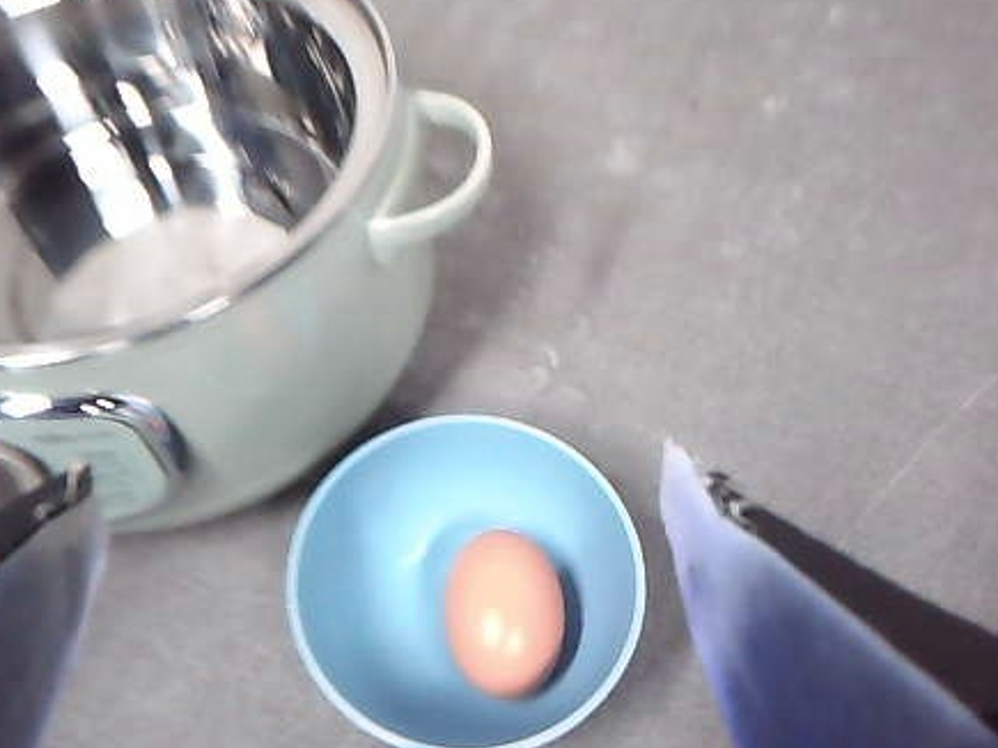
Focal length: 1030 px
Can you estimate how wide the egg at pixel (505, 611) actually is? (Unit: centimeters) Reply in plain English.
Answer: 4.1 cm wide.
Looking at this photo, is the steamer at pixel (97, 205) or the plate at pixel (372, 595) farther from where the picture was taken? Reply in plain English.
Answer: The steamer is farther.
How far is the steamer at pixel (97, 205) located from the plate at pixel (372, 595)? (Unit: centimeters) Reply in plain English.
Answer: Around 22.6 cm, point to point.
